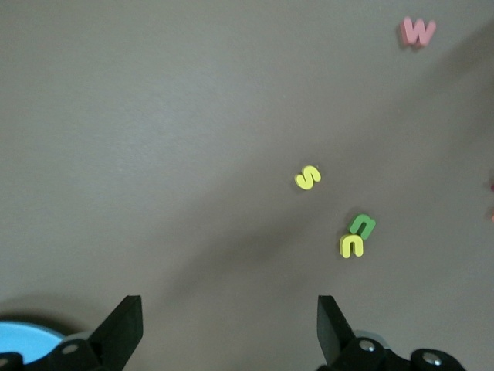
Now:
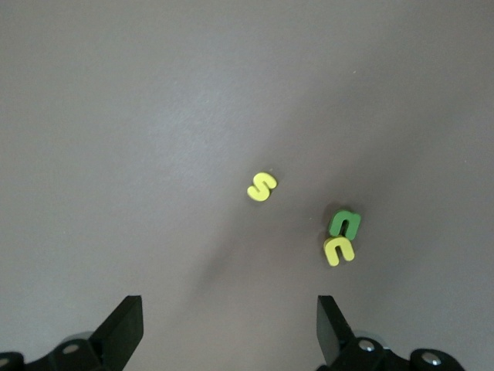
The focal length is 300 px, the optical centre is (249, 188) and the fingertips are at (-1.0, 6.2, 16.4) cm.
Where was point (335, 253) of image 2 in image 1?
[349, 247]
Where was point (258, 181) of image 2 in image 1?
[306, 172]
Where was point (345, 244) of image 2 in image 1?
[358, 242]
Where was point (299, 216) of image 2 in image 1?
[328, 210]
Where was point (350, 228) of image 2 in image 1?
[366, 230]
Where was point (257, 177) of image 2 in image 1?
[306, 168]
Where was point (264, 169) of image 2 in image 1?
[312, 164]
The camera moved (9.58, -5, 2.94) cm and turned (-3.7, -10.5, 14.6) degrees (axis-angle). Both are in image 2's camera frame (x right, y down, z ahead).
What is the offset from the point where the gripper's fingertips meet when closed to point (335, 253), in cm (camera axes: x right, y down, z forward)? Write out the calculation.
Same point in image 1: (349, 247)
Lens distortion: small
Without the rotation = (349, 247) rotated by (3.7, 10.5, -14.6) degrees = (424, 195)
Shift in x = 424 − 335 = 89 px
Pixels from centre = 424 − 249 = 175 px
Depth = (focal length × move right − pixels from centre × move ahead) ÷ shift = (300 × 9.58 − 175 × 2.94) ÷ 89 = (2874 − 514.5) ÷ 89 = 2359.5 ÷ 89 = 26.5 cm
Right of the camera = (x − centre x) × depth ÷ focal length = (335 − 249) × 26.5 ÷ 300 = 7.6 cm
Down from the camera = (y − centre y) × depth ÷ focal length = (253 − 188) × 26.5 ÷ 300 = 5.7 cm
From the fingertips = (right, down, depth) − fingertips = (7.6, 5.7, 26.5) − (-1.0, 6.2, 16.4) = (8.6, -0.5, 10.1) cm
If I closed now, would that point be between the fingertips? no
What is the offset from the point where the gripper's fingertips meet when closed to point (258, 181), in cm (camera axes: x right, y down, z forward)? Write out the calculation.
Same point in image 1: (306, 172)
Lens distortion: small
Without the rotation = (306, 172) rotated by (3.7, 10.5, -14.6) degrees = (357, 129)
Shift in x = 357 − 258 = 99 px
Pixels from centre = 357 − 249 = 108 px
Depth = (focal length × move right − pixels from centre × move ahead) ÷ shift = (300 × 9.58 − 108 × 2.94) ÷ 99 = (2874 − 317.52) ÷ 99 = 2556.48 ÷ 99 = 25.8 cm
Right of the camera = (x − centre x) × depth ÷ focal length = (258 − 249) × 25.8 ÷ 300 = 0.8 cm
Down from the camera = (y − centre y) × depth ÷ focal length = (181 − 188) × 25.8 ÷ 300 = -0.6 cm
From the fingertips = (right, down, depth) − fingertips = (0.8, -0.6, 25.8) − (-1.0, 6.2, 16.4) = (1.8, -6.8, 9.4) cm
If I closed now, would that point be between the fingertips? no
